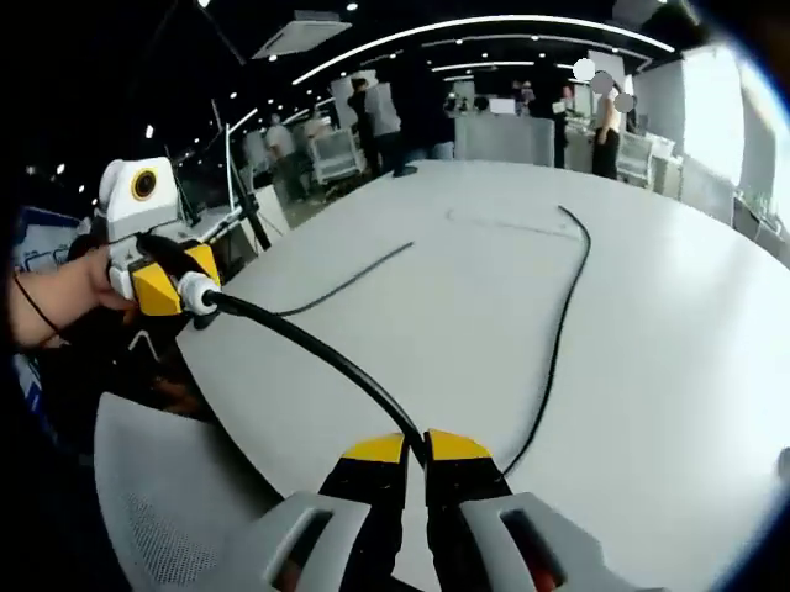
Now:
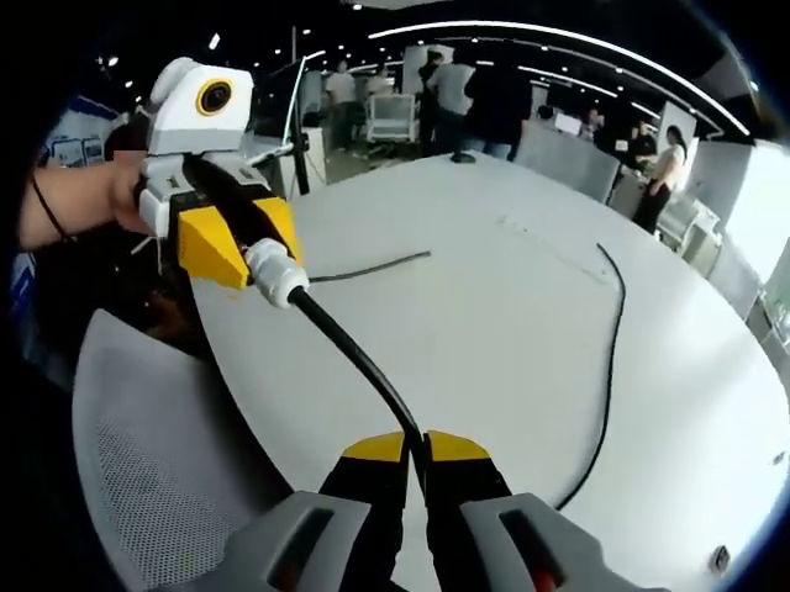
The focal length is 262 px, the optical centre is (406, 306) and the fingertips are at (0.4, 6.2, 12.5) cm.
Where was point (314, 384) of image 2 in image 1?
[303, 403]
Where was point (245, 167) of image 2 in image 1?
[181, 230]
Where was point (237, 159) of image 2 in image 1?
[177, 226]
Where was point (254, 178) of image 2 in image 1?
[189, 236]
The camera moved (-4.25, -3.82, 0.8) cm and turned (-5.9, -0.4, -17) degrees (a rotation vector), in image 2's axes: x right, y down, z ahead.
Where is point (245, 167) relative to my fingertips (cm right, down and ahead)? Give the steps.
Same point in image 1: (181, 230)
Lens distortion: too large to triangulate
Depth: about 14.0 cm
Right of the camera: about -11.5 cm
Down from the camera: about -9.9 cm
From the fingertips = (right, down, depth) - fingertips = (-11.5, -9.9, 14.0) - (0.4, 6.2, 12.5) = (-11.9, -16.1, 1.5) cm
Would closing now pinch that exact spot? no
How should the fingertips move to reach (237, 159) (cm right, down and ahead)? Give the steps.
Same point in image 1: (177, 226)
Lens distortion: too large to triangulate
Depth: about 14.0 cm
Right of the camera: about -12.4 cm
Down from the camera: about -10.8 cm
From the fingertips = (right, down, depth) - fingertips = (-12.4, -10.8, 14.0) - (0.4, 6.2, 12.5) = (-12.8, -17.0, 1.5) cm
Would closing now pinch that exact spot? no
